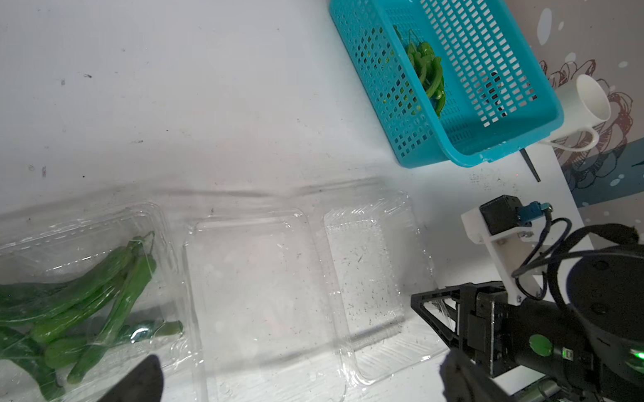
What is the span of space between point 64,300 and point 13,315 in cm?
3.0

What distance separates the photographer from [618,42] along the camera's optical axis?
1.849 feet

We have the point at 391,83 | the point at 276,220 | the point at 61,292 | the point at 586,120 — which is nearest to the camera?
the point at 61,292

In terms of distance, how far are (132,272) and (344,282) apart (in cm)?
22.4

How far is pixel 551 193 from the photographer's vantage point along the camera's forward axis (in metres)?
0.560

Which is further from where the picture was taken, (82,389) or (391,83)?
(391,83)

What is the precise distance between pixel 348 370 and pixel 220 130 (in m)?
0.300

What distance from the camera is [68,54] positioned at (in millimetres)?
283

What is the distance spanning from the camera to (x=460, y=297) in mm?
284

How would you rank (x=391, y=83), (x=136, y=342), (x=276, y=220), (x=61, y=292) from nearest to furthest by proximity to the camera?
(x=61, y=292)
(x=136, y=342)
(x=276, y=220)
(x=391, y=83)

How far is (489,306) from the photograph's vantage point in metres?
0.250

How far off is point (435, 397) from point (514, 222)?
22.0cm

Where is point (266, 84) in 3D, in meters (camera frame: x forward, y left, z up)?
(0.375, 0.077, 0.147)

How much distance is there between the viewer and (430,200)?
43.5 cm

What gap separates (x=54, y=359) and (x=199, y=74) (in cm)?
30.5

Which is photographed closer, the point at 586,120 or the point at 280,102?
the point at 280,102

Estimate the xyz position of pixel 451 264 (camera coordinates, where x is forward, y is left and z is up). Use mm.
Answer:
(416, -182, -86)

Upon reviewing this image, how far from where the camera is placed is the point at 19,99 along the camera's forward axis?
252 mm

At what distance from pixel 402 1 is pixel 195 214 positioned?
0.514 m

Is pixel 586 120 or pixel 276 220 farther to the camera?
pixel 586 120

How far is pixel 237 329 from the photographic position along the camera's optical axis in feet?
0.906

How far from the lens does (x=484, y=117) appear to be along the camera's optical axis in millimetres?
507

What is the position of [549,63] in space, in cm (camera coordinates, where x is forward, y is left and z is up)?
(65.5, -48.4, 27.6)
